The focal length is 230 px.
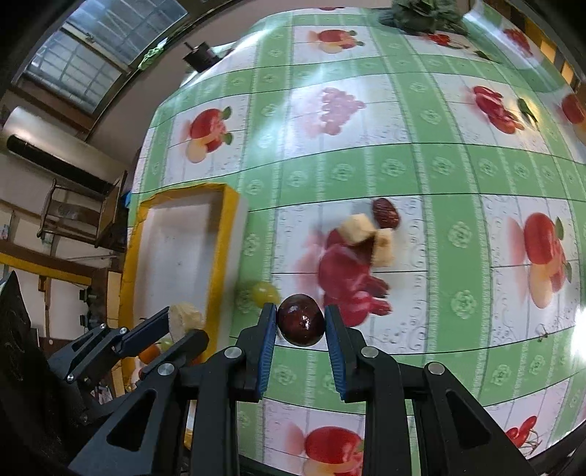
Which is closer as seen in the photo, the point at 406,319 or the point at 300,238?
the point at 406,319

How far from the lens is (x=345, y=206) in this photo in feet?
0.660

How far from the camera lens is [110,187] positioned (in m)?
1.214

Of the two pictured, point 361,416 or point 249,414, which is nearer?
point 361,416

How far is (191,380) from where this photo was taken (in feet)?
0.206

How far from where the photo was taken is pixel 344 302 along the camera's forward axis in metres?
0.183

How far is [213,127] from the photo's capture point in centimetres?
27.5

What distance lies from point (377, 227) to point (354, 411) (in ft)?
0.534

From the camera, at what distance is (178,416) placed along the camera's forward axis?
52 mm

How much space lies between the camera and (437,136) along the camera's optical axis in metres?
0.178

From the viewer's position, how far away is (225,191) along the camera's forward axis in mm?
197

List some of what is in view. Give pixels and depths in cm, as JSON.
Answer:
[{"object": "date", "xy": [385, 213], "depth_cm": 16.9}, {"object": "dark grape", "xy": [301, 319], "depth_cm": 10.7}, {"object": "green grape", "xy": [262, 291], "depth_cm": 19.3}, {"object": "tablecloth", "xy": [421, 172], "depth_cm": 17.9}]

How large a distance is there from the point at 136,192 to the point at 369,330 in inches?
15.64

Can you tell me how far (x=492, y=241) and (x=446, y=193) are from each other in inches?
2.41

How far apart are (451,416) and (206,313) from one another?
0.598ft

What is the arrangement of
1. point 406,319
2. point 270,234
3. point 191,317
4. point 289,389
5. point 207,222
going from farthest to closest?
point 207,222, point 270,234, point 289,389, point 406,319, point 191,317

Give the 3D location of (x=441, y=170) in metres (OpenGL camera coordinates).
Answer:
(0.135, 0.076, -0.172)

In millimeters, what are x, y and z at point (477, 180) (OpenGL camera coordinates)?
(169, 67, -156)
